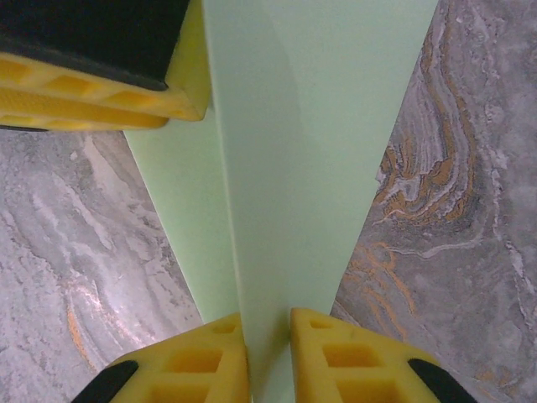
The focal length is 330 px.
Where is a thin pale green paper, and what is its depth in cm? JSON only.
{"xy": [310, 75], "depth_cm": 10.5}
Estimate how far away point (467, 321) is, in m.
0.10
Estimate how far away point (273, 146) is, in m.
0.10
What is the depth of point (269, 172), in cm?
10.1
